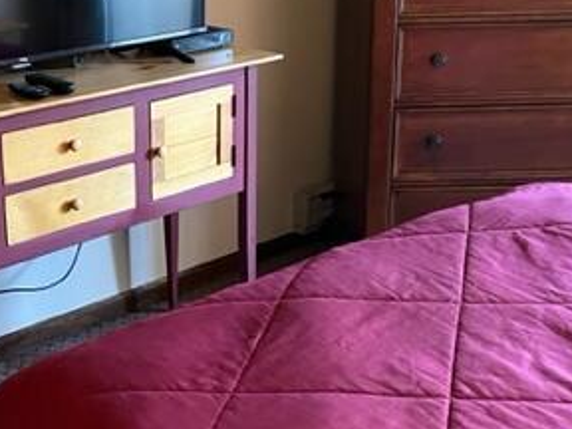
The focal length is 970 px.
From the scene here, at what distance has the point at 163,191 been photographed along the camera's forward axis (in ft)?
8.18

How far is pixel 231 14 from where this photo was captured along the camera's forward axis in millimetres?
3096

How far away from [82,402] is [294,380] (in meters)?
0.31

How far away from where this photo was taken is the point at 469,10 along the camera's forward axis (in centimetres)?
308

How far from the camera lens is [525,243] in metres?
1.91

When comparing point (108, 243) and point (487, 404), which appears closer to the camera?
point (487, 404)

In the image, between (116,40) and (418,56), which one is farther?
(418,56)

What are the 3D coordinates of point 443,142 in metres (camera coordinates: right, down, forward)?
(0.51, -0.24, 3.24)

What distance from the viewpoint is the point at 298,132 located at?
11.5ft

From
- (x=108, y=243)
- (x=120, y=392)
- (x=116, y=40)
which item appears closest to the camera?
(x=120, y=392)

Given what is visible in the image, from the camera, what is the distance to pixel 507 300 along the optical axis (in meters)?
1.70

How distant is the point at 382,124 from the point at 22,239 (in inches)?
55.1

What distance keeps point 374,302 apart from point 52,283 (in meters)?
1.45

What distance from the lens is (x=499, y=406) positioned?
1.41 metres

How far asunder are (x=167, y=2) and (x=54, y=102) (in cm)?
59

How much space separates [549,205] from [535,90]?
3.99 ft

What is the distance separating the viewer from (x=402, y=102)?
10.4 feet

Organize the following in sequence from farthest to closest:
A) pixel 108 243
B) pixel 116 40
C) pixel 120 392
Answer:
pixel 108 243
pixel 116 40
pixel 120 392

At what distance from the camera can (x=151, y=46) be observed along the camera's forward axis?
2.63 metres

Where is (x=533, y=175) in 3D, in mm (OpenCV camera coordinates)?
(799, -134, 3322)

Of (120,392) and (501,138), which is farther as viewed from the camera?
(501,138)

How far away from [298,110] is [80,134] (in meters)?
1.36

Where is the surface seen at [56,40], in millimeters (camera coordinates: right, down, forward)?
(-563, -427, 2316)
